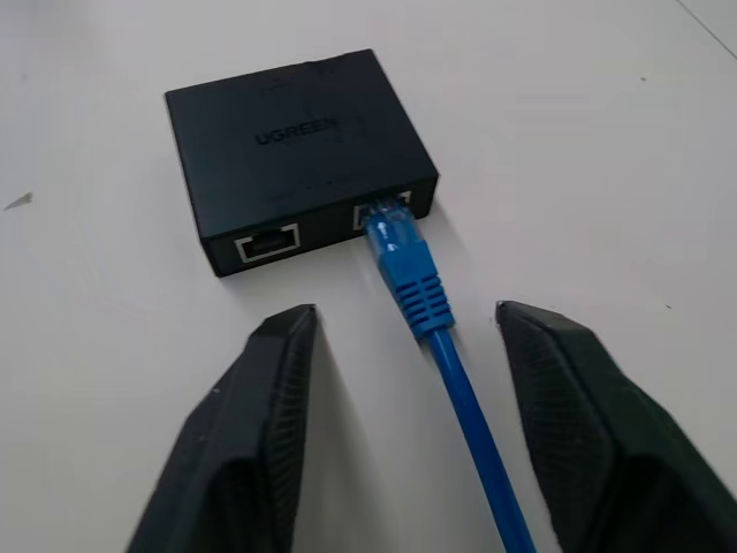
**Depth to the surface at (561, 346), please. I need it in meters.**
0.07

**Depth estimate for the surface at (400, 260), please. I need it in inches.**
4

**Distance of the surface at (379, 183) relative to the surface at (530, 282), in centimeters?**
5

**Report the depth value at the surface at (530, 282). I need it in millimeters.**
116

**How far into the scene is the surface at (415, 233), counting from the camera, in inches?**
4

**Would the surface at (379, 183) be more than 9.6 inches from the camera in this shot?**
No

